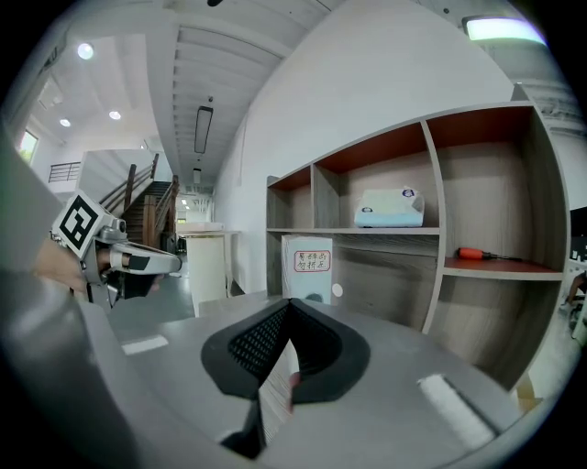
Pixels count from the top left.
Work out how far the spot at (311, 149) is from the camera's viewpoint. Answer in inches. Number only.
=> 23.0
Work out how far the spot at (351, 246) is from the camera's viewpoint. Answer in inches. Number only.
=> 17.0
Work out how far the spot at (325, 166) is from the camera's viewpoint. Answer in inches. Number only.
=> 16.2
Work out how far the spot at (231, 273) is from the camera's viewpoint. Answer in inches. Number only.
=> 72.9
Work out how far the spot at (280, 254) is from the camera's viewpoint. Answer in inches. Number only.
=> 27.2
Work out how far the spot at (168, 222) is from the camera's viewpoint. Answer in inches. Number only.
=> 118.5
